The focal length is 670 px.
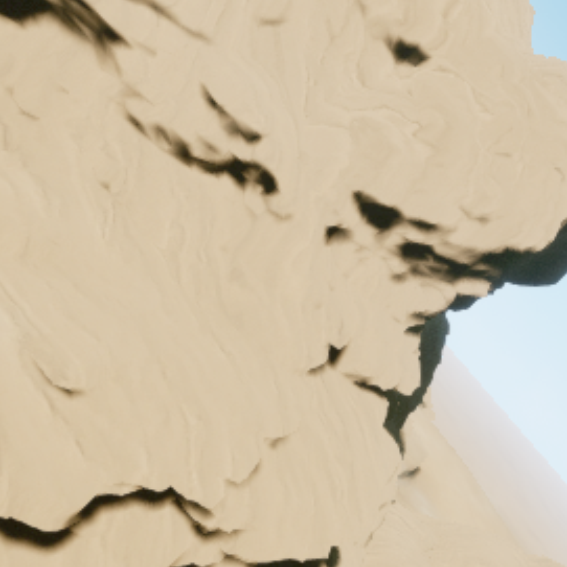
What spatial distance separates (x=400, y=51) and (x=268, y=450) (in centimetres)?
2358

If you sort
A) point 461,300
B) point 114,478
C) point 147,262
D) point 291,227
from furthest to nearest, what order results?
point 461,300 > point 291,227 > point 147,262 > point 114,478

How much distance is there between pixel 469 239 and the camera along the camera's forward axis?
35897mm

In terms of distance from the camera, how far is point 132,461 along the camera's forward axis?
88.7ft

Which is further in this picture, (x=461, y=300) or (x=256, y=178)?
(x=461, y=300)

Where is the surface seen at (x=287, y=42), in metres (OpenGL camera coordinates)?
(0.68, 12.09, -37.55)

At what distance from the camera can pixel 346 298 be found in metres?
36.7

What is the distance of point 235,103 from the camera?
3373 centimetres

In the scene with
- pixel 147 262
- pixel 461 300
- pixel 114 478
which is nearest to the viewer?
pixel 114 478

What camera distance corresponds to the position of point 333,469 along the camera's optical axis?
108 ft

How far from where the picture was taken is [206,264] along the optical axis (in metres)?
34.3

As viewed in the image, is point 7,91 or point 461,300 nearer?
point 7,91

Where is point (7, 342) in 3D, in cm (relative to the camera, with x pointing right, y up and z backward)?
(-979, -241, -2758)

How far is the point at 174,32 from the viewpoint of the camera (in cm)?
3423

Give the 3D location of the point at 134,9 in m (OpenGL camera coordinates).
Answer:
(-5.89, 11.57, -33.55)

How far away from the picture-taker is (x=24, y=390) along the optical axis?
88.7 feet

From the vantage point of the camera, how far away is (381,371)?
37.0m

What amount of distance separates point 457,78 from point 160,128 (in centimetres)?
1586

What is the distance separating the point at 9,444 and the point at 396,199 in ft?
67.6

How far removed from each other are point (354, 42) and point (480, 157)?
9.39 metres

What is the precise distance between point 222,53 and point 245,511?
21.5 metres

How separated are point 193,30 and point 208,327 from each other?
13.6m

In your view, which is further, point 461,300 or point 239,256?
point 461,300
